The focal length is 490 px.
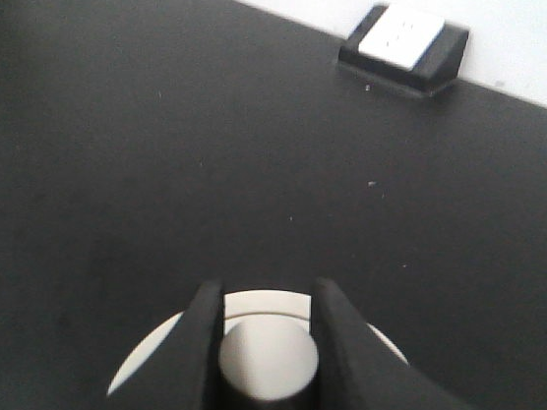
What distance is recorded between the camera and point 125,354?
328mm

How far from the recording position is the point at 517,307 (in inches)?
14.95

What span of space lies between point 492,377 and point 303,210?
0.201 m

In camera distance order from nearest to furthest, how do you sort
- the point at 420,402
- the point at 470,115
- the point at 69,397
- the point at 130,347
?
the point at 420,402, the point at 69,397, the point at 130,347, the point at 470,115

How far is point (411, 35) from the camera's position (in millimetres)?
668

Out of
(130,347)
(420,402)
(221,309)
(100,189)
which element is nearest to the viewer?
(420,402)

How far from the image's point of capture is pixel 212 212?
44.4 centimetres

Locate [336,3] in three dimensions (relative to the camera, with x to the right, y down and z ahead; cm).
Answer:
(10.2, -32.6, 78.6)

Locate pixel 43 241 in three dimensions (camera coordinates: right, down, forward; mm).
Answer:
(-192, 30, 405)

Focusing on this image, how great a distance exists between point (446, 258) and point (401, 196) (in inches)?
3.33

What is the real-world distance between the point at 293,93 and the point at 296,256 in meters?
0.297

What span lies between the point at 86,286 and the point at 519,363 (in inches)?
12.43

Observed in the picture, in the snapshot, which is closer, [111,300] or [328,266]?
[111,300]

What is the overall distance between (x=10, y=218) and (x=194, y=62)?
0.369 meters

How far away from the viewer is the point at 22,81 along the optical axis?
2.052 feet

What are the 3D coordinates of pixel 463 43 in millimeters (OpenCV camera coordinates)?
(258, -219, 666)

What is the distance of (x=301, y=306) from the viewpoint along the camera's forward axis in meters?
0.184

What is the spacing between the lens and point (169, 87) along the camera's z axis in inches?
24.88

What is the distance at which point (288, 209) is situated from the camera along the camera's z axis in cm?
45.4

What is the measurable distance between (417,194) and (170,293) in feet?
0.850

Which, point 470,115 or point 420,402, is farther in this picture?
point 470,115

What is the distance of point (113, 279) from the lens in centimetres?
37.7

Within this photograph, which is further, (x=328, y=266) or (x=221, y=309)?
(x=328, y=266)
